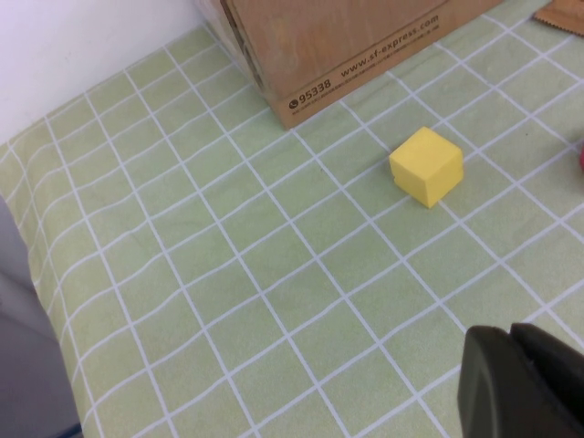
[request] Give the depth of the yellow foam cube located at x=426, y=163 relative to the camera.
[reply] 0.38 m
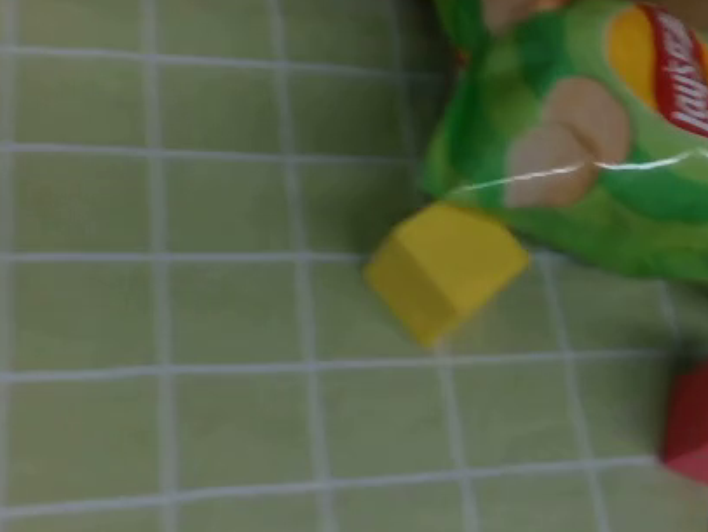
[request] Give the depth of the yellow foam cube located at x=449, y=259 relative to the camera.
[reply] 0.35 m
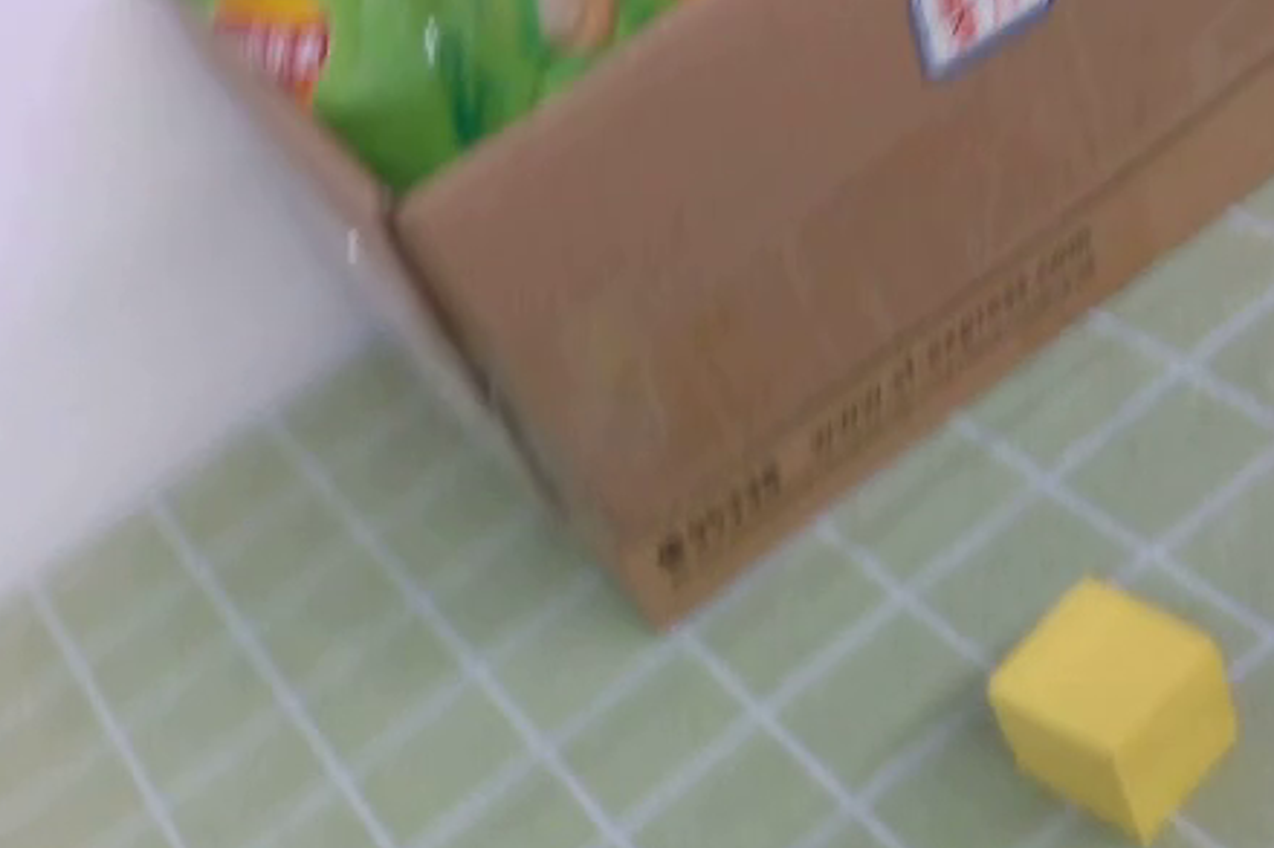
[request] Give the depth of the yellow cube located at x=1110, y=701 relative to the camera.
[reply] 0.37 m
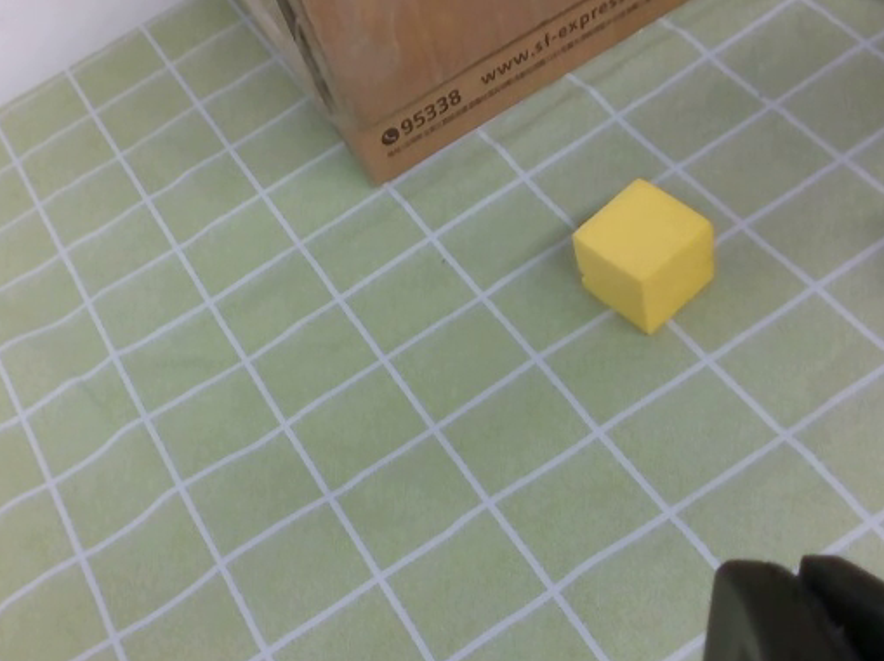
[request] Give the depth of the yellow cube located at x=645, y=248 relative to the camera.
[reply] 0.38 m
